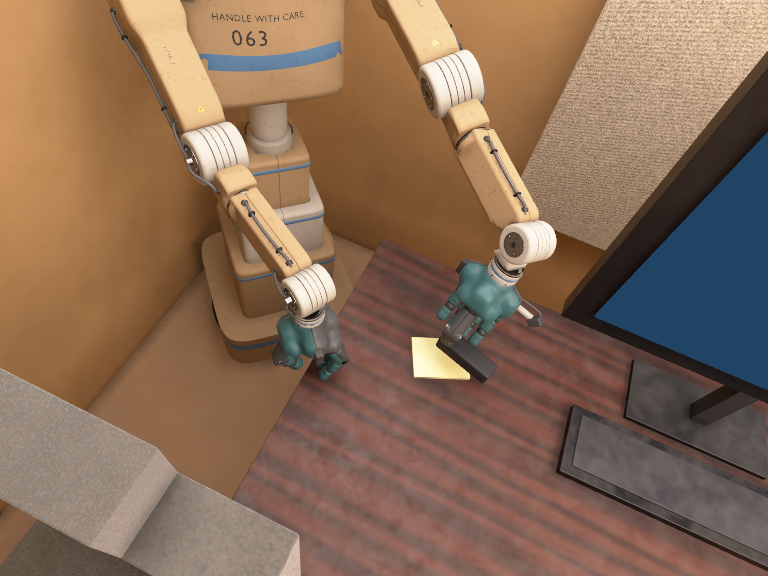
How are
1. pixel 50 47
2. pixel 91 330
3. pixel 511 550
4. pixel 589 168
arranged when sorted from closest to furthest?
pixel 511 550 < pixel 50 47 < pixel 589 168 < pixel 91 330

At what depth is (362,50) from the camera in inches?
60.79

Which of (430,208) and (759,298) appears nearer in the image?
(759,298)

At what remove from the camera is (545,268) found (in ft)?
6.32

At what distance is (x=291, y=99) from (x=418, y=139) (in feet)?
2.12

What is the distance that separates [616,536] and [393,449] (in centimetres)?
47.2

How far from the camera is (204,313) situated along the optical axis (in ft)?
6.55

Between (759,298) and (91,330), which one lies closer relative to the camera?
(759,298)

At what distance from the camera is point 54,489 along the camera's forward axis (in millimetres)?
388

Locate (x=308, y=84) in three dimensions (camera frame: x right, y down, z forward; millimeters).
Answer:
(-171, -460, 1143)

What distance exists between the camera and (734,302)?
2.765ft

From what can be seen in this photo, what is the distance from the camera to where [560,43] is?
130.1cm

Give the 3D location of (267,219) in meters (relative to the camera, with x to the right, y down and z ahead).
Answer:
(-0.206, -0.121, 0.895)

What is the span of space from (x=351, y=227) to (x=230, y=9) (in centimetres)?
127.9

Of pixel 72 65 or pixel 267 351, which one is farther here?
pixel 267 351

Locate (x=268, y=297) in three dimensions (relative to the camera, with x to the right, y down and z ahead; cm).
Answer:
(-39.3, 3.2, 171.7)

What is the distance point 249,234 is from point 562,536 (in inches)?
32.89

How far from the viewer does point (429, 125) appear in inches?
64.99

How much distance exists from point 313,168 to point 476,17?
0.90 metres

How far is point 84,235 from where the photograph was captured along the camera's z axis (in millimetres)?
1381

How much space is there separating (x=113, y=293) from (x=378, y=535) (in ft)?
3.82

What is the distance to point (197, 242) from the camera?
1970 millimetres

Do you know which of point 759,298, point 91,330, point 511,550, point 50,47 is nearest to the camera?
point 759,298
